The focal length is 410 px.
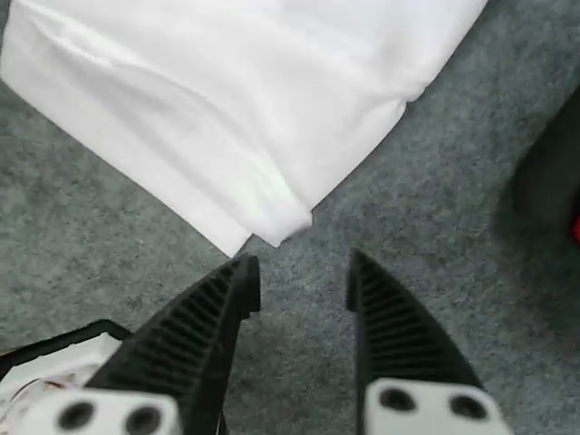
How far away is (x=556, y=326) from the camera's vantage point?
0.657 ft

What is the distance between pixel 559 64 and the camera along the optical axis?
0.529ft

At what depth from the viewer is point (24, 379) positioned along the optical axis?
0.551 ft

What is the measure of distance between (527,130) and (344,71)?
0.262ft

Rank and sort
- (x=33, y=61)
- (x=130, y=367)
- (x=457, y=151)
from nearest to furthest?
1. (x=130, y=367)
2. (x=33, y=61)
3. (x=457, y=151)

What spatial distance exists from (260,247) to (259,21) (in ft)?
0.287

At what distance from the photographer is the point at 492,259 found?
0.186m

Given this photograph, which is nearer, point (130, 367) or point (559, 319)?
point (130, 367)

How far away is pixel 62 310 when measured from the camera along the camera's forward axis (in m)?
0.176

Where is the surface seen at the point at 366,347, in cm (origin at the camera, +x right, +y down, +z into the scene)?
(1.8, 2.9, 9.0)

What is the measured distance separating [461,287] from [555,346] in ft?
0.209

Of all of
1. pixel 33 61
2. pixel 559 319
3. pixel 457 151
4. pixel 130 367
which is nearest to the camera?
pixel 130 367

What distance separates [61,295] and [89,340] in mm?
22

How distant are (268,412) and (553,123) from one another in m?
0.179

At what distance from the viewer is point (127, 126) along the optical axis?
156 mm

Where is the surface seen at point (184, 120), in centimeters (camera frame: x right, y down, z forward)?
(-3.8, -3.5, 15.6)

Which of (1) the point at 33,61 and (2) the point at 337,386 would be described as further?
(2) the point at 337,386

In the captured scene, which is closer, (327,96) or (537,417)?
(327,96)

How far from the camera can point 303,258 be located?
0.178 metres

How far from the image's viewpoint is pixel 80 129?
0.155 metres

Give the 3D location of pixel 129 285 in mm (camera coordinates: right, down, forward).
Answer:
(-66, 31, 175)

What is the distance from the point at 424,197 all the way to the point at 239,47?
0.095 m

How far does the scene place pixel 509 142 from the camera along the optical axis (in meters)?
0.169
